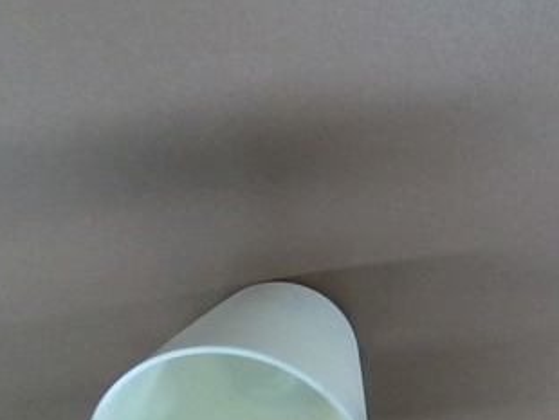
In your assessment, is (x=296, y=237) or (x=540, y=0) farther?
(x=296, y=237)

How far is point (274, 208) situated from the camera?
24.8 centimetres

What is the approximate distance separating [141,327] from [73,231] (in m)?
0.042

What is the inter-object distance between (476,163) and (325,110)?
0.179 ft

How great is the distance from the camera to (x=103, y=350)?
27.3 cm

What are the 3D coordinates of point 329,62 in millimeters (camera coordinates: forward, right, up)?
(234, 17, 49)

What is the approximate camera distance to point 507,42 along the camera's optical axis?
221 millimetres

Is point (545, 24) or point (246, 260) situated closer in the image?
point (545, 24)

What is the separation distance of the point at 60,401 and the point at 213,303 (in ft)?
0.243

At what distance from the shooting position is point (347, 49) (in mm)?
232

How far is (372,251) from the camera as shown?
0.805 feet

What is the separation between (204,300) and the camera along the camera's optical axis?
26.1 centimetres

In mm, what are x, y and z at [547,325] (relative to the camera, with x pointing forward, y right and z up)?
(239, 96, -42)

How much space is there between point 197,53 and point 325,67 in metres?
0.043

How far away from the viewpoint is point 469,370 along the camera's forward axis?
24.8 centimetres

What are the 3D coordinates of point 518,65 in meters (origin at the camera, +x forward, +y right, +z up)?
(0.222, 0.078, 0.048)

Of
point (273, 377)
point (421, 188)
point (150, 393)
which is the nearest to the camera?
point (150, 393)

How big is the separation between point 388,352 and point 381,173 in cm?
6.7

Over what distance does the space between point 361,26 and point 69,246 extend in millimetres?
131

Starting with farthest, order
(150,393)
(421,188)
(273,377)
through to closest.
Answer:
1. (273,377)
2. (421,188)
3. (150,393)

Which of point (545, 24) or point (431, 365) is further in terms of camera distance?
point (431, 365)

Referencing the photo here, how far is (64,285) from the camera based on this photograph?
270mm

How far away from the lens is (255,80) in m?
0.240
